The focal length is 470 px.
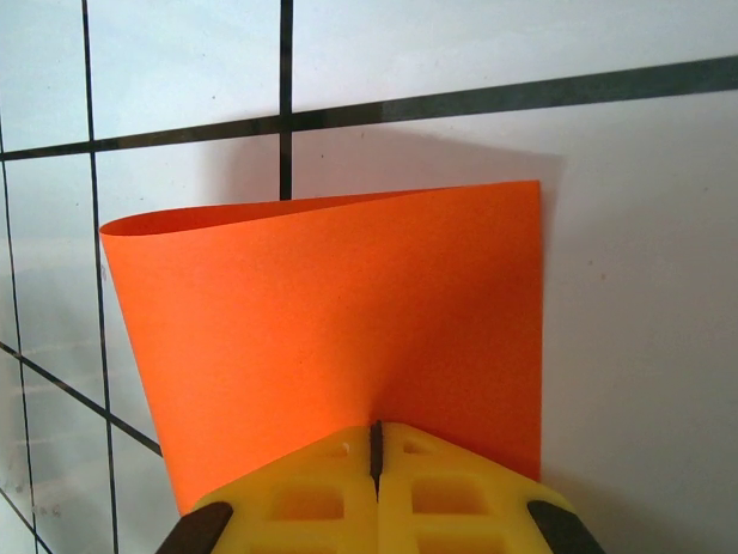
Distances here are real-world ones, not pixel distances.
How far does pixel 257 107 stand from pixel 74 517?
21.3 cm

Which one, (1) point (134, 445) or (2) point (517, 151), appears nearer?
(2) point (517, 151)

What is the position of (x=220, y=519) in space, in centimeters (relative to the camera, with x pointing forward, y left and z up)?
(6.0, 1.9, -3.1)

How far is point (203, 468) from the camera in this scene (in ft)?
0.372

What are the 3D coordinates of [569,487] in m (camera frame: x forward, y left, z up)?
(0.073, -0.031, -0.033)

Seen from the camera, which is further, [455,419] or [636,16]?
[455,419]

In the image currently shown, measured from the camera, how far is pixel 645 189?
0.063 meters

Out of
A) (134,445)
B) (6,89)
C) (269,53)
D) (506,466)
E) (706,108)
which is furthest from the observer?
(6,89)

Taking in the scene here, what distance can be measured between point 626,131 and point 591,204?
0.034ft

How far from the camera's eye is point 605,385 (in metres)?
0.069

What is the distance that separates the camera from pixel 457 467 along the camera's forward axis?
72 mm

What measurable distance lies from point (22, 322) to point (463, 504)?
0.807 ft

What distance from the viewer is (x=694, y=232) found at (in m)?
0.060

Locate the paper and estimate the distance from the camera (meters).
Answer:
(343, 320), 0.085 meters

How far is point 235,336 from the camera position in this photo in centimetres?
9.5

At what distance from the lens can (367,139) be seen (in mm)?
90

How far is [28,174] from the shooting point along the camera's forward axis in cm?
20.5

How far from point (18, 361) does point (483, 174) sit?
0.266m
